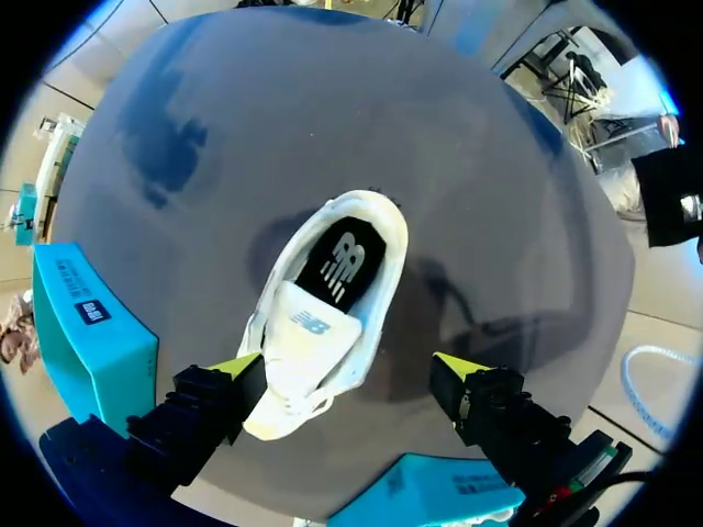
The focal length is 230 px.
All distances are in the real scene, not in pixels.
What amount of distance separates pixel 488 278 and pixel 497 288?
0.02 meters

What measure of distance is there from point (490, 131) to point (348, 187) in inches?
9.09

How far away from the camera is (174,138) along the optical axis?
9.09 inches

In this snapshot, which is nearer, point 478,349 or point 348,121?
point 348,121

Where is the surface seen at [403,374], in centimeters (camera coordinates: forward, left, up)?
(25.8, -6.6, -13.0)

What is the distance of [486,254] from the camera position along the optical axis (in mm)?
254

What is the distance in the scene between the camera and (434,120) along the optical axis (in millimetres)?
243

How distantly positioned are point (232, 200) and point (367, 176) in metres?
0.16

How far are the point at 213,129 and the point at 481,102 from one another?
391mm

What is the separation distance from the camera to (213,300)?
246 millimetres

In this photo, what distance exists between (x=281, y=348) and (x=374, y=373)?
0.14 m

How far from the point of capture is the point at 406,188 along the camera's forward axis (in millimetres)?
247

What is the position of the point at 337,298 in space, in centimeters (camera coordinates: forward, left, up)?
(20.6, 1.1, -2.6)

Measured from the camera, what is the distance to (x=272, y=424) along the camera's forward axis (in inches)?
7.13

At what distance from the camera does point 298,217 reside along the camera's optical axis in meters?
0.24

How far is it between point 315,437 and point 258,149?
1.262 feet

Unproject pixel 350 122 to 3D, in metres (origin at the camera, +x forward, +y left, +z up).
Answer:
(0.240, -0.002, 0.176)

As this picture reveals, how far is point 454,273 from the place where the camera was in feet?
0.83

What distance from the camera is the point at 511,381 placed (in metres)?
0.06
